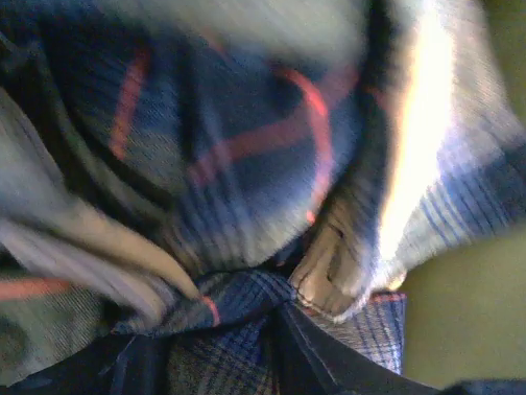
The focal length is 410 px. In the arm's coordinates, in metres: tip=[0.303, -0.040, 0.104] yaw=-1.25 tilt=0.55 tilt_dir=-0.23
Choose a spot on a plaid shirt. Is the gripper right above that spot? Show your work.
Plaid shirt: at (295, 183)
Spot straight below the gripper: (219, 299)
Offset right in the image ~ 0.007 m
Offset up in the image ~ 0.053 m
Image right, in the arm's axes = (cos(yaw), sin(yaw)) = (cos(-1.25), sin(-1.25)) = (0.315, -0.949)
Image up, in the arm's axes = (-sin(yaw), cos(yaw)) = (0.949, 0.315)
Move = offset right * image right + offset up * image up = 0.007 * (0.315, -0.949) + 0.053 * (0.949, 0.315) = (0.053, 0.010) m
New position = tip + move = (0.303, -0.040) + (0.053, 0.010) = (0.356, -0.030) m
Length of the move = sqrt(0.053**2 + 0.010**2) = 0.054 m
Lined up (within 0.02 m)? 0.054 >= 0.02, so no
